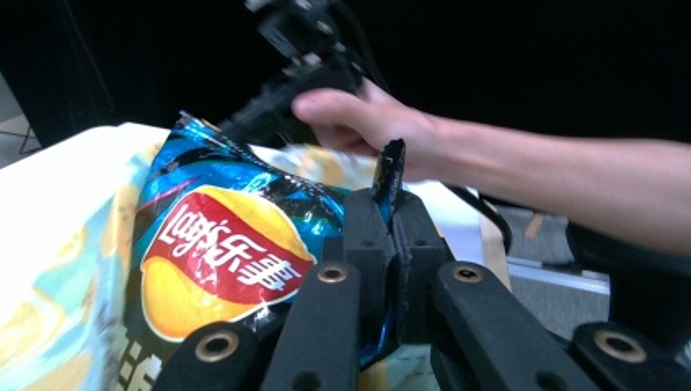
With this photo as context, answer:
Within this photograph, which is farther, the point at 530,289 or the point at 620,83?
the point at 530,289

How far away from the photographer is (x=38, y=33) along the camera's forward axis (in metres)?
1.029

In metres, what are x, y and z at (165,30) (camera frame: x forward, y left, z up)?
(1.226, 0.625, 0.578)

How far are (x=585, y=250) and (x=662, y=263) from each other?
2.38 inches

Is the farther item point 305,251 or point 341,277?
point 305,251

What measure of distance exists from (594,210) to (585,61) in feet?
3.048

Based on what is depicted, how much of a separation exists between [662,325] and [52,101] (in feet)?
5.116

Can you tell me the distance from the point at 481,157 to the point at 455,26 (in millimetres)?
899

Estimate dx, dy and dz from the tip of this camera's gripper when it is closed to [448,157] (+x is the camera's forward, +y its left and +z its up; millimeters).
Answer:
(173, -74, 37)

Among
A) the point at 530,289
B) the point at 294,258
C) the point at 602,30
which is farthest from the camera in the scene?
the point at 530,289

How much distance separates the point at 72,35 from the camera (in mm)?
1101

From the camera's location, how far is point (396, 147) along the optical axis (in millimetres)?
109

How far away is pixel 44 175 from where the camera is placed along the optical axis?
15.62 inches

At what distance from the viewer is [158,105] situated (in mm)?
1383

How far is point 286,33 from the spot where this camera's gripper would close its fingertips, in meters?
0.201

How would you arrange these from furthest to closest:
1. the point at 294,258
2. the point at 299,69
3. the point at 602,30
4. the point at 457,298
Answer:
the point at 602,30, the point at 299,69, the point at 294,258, the point at 457,298

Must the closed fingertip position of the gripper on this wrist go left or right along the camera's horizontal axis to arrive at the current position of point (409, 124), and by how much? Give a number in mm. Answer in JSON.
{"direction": "right", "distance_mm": 39}

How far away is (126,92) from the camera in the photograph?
1.307 meters

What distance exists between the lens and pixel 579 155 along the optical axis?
0.276 metres

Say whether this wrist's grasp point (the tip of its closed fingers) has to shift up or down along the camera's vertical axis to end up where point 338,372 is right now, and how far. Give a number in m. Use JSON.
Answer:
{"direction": "down", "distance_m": 0.018}

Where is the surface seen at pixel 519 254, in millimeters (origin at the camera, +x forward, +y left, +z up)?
(1383, -689, -237)

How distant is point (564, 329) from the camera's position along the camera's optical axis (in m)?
1.163

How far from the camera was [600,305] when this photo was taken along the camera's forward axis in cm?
126.4

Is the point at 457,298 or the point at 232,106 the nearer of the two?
the point at 457,298

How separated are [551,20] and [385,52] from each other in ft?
1.524

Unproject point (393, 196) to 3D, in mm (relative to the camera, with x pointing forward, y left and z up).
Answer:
(106, -15, 0)

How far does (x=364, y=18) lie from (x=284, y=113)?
95.7cm
